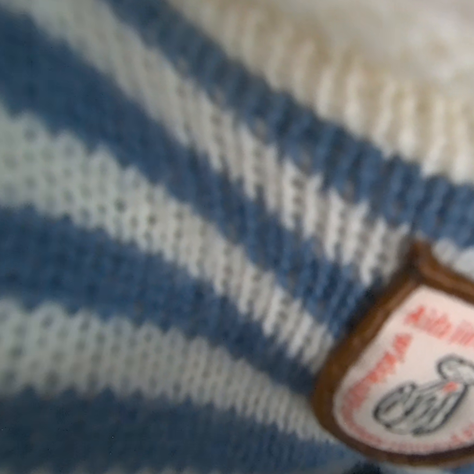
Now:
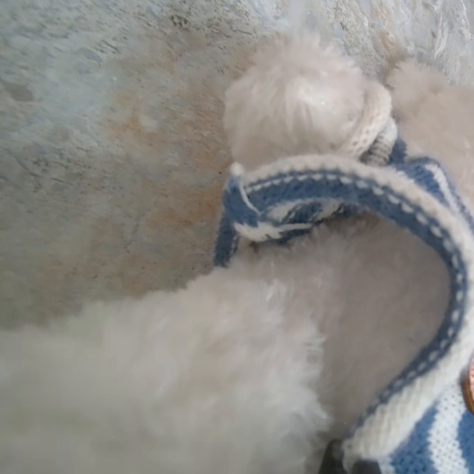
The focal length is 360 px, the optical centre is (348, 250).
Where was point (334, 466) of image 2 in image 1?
on the gripper
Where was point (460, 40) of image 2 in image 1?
out of view
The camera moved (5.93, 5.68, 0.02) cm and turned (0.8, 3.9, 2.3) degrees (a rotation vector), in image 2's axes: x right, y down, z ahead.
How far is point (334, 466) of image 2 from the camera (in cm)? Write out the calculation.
Same point in image 1: it moves with the camera, so can't triangulate
Estimated depth ≈ 8.1 cm
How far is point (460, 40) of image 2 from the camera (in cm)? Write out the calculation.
Same point in image 1: out of view, so can't triangulate
Estimated depth ≈ 27.5 cm
